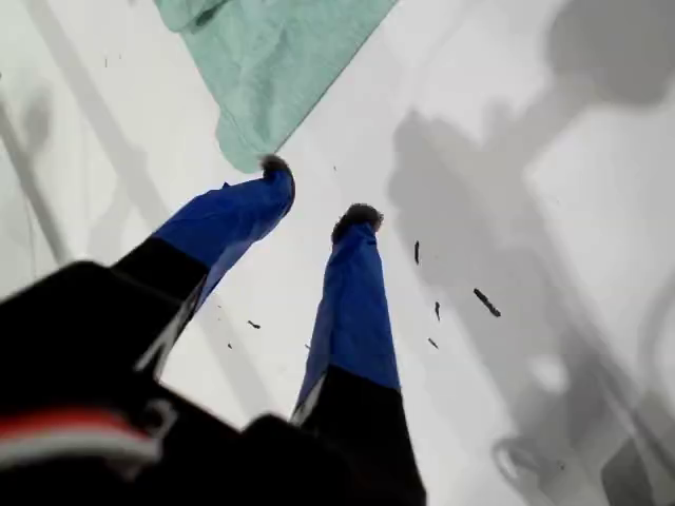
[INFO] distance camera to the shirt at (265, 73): 29.3 centimeters.
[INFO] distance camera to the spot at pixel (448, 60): 23.2 centimeters.
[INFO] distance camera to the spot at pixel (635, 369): 20.7 centimeters.
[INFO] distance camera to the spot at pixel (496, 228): 23.1 centimeters.
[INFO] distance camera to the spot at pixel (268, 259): 32.2 centimeters.
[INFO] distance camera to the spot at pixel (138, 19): 35.6 centimeters.
